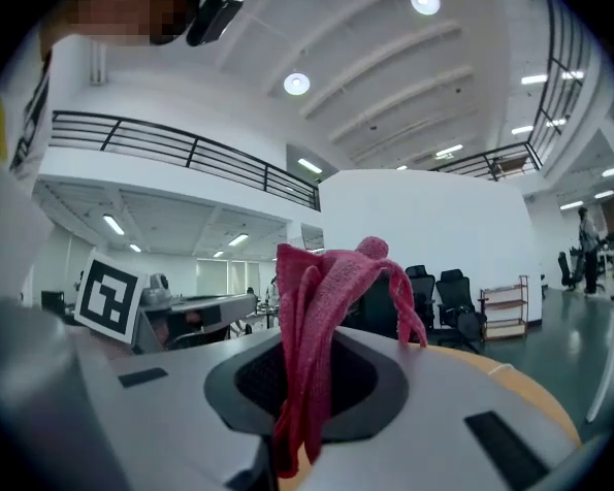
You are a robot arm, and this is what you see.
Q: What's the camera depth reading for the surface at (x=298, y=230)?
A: 3.1 m
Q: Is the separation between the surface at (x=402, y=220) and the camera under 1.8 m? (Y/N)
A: N
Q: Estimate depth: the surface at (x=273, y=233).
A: 4.1 m
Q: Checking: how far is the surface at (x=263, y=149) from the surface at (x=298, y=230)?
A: 2.0 m
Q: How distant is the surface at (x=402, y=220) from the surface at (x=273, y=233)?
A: 3.0 m
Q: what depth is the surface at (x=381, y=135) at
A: 4.5 m
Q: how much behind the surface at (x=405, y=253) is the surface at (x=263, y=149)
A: 0.8 m
